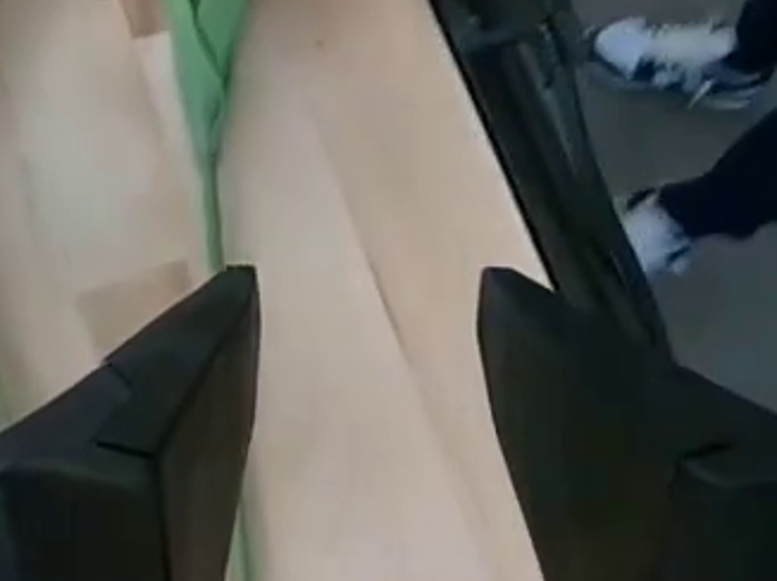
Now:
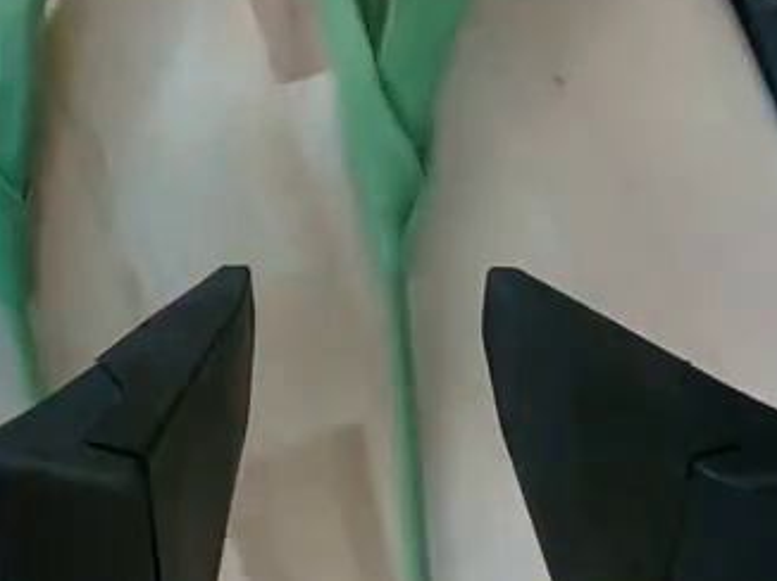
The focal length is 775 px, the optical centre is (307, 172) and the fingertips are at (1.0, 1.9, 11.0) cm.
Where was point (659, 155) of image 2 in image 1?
[383, 88]
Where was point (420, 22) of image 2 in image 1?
out of view
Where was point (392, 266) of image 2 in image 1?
[205, 152]
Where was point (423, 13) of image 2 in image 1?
out of view
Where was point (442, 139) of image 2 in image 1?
[240, 72]
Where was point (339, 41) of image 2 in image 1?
[175, 13]
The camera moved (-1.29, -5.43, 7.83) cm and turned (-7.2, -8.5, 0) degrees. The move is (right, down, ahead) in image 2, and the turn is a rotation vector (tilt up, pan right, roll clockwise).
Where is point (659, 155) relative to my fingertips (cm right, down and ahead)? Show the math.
Match in image 1: (383, 88)
Lens distortion: small
Without the rotation = (383, 88) rotated by (7.2, 8.5, 0) degrees = (505, -16)
Shift in y = -16 - 155 = -171 px
Pixels from centre = -16 - 172 = -188 px
Depth = (focal length · move down - pixels from centre · move ahead) / shift = (775 · (-5.43) - (-188) · 7.83) / (-171) = (-4208.25 - (-1472.04)) / (-171) = -2736.21 / (-171) = 16.0 cm
Right of the camera = (x - centre x) · depth / focal length = (659 - 307) · 16.0 / 775 = 7.3 cm
Down from the camera = (y - centre y) · depth / focal length = (155 - 172) · 16.0 / 775 = -0.4 cm
Offset = (right, down, depth) - fingertips = (7.3, -0.4, 16.0) - (1.0, 1.9, 11.0) = (6.3, -2.3, 5.0) cm
Between the fingers? no
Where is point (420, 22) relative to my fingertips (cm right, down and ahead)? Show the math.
Match in image 1: out of view, so can't triangulate
Estimated depth ≈ 15.5 cm
Right of the camera = (x - centre x) · depth / focal length = (420 - 307) · 15.5 / 775 = 2.3 cm
Down from the camera = (y - centre y) · depth / focal length = (22 - 172) · 15.5 / 775 = -3.0 cm
Offset = (right, down, depth) - fingertips = (2.3, -3.0, 15.5) - (1.0, 1.9, 11.0) = (1.3, -4.9, 4.5) cm
Between the fingers? no
